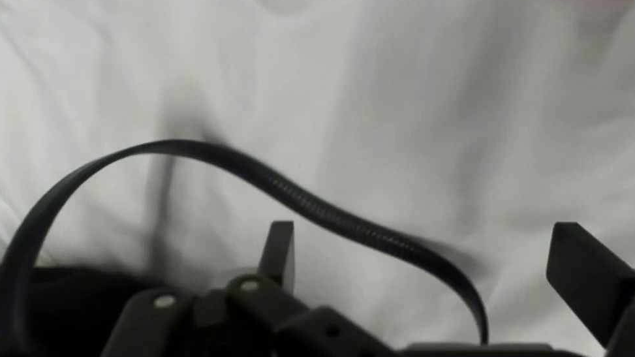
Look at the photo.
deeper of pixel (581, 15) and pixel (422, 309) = pixel (422, 309)
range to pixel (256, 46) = 246 millimetres
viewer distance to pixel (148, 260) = 311 millimetres
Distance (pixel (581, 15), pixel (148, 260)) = 279 millimetres
